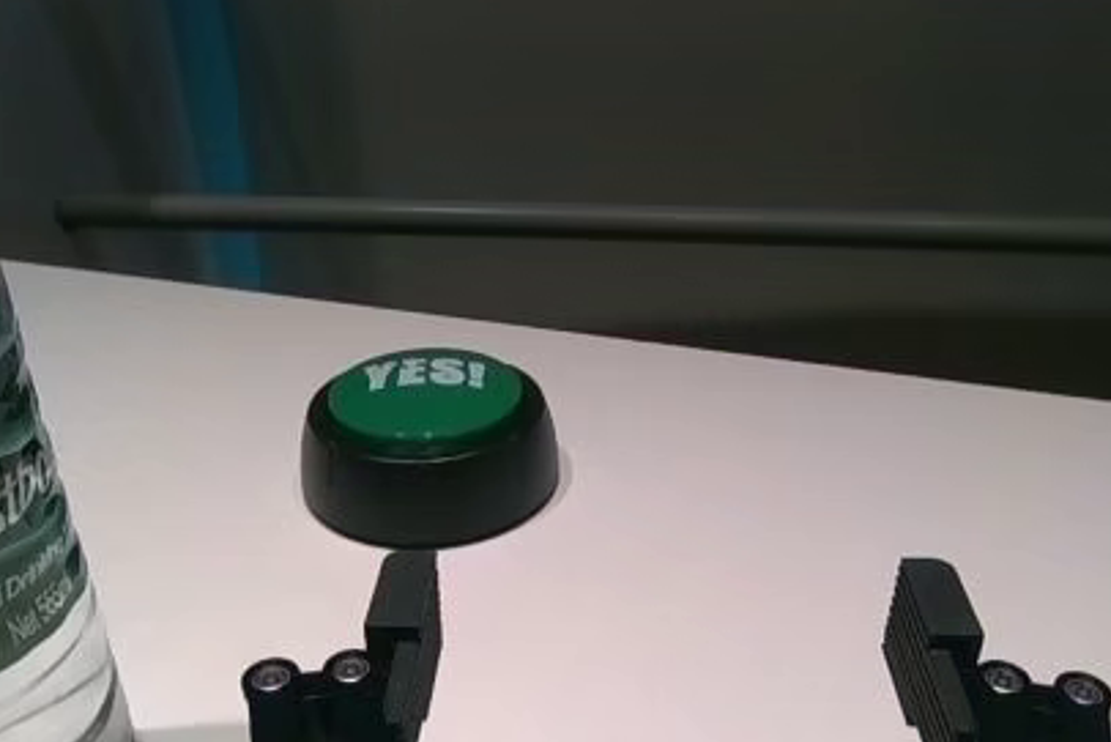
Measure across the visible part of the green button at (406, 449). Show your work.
Real span ~ 8.1 cm
Endpoints: (302, 449), (556, 449)
Apparent span = 556 - 302 = 254 px
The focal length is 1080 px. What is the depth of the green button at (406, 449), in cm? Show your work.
Distance = focal length * real span / apparent span = 1080 * 8.1 / 254 = 34.4 cm
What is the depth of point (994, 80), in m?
0.665
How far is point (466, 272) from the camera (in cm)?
86.0
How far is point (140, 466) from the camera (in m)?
0.386
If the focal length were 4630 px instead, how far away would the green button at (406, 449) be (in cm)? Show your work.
Distance = focal length * real span / apparent span = 4630 * 8.1 / 254 = 147.6 cm
